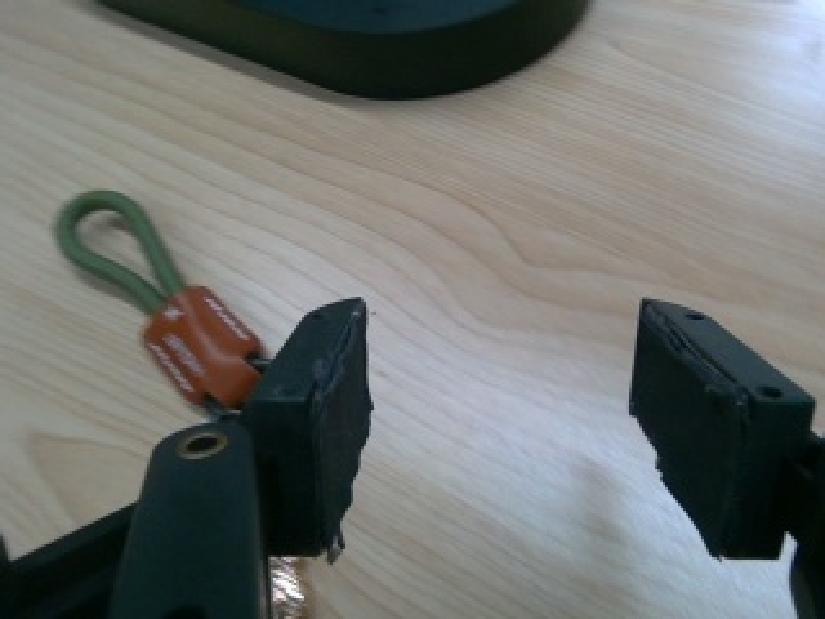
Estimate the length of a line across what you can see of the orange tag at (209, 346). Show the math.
Actual size ≈ 2.5 cm
Edges: (174, 381), (237, 321)
Apparent size = √((237 - 174)² + (381 - 321)²) = 87 px
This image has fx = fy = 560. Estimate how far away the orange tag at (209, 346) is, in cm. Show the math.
Distance from the camera = focal length · actual size / apparent size = 560 · 2.5 / 87 = 16.1 cm
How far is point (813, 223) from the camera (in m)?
0.172
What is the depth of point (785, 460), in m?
0.071
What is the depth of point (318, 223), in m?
0.195
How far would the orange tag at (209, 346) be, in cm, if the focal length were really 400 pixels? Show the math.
Distance from the camera = focal length · actual size / apparent size = 400 · 2.5 / 87 = 11.5 cm
